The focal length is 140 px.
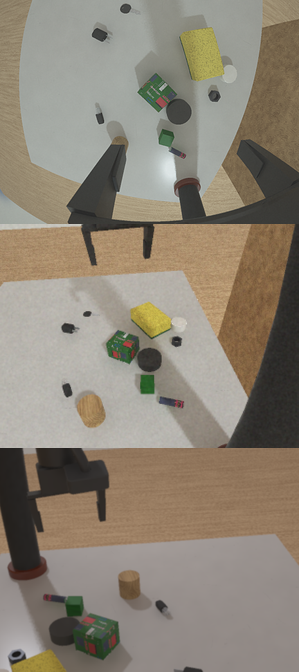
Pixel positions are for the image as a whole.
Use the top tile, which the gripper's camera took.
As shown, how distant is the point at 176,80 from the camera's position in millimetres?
315

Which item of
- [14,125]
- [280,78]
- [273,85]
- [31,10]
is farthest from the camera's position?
[14,125]

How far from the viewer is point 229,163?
0.669 meters

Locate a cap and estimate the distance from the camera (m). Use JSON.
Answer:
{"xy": [178, 111], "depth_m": 0.315}

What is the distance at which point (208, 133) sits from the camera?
355 mm

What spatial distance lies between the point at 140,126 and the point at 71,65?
24.0 cm

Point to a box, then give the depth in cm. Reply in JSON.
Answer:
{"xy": [157, 92], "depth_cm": 27.6}

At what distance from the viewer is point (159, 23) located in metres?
0.275

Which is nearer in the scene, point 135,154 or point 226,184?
point 135,154

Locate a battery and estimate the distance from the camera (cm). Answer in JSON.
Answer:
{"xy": [177, 152], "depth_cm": 35.9}

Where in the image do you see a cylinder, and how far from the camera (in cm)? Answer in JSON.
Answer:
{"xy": [229, 73], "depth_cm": 28.3}

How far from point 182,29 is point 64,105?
1.188 ft

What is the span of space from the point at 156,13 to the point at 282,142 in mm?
602

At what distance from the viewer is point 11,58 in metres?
1.101

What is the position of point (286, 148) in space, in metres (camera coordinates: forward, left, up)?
(0.323, -0.500, -0.134)

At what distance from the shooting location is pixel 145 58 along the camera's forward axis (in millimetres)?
302

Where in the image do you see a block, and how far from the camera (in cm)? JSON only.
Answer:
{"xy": [166, 138], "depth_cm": 32.8}

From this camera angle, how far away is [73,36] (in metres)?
0.284

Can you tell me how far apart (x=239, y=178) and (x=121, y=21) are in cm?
80.0

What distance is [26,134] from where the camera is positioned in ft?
1.251

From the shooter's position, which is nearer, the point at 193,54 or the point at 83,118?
the point at 193,54

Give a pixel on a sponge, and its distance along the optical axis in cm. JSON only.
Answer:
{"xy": [202, 53], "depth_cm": 25.6}

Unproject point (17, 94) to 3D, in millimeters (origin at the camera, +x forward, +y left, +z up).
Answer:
(1251, 1722, 229)
